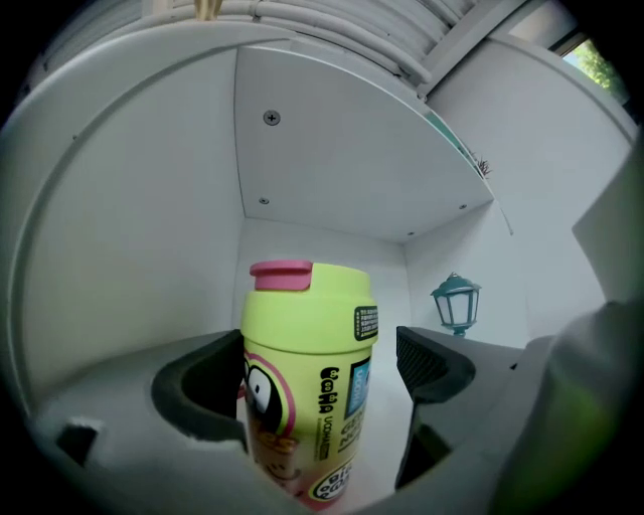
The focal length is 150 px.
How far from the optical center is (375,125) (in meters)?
0.108

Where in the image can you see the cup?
(308, 382)

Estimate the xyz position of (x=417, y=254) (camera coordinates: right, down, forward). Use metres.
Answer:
(0.233, -0.002, 0.339)

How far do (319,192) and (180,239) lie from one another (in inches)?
6.89

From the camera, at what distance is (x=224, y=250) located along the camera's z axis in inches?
6.22

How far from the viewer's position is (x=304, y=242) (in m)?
0.280

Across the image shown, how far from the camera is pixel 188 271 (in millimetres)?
78

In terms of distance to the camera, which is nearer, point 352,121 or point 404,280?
point 352,121

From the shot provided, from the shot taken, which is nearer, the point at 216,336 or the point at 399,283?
the point at 216,336

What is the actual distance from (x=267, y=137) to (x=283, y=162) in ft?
0.113

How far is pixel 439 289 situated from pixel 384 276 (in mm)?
132

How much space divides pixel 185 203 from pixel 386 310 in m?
0.357

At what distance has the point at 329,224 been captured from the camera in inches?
11.39

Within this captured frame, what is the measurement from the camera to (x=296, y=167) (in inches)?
6.29

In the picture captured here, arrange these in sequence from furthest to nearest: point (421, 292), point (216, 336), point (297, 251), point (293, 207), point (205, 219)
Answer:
1. point (421, 292)
2. point (297, 251)
3. point (293, 207)
4. point (205, 219)
5. point (216, 336)

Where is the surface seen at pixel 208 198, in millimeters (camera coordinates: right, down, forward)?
(-86, -44, 96)

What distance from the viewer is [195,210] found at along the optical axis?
8.0cm

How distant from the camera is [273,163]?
0.499 feet
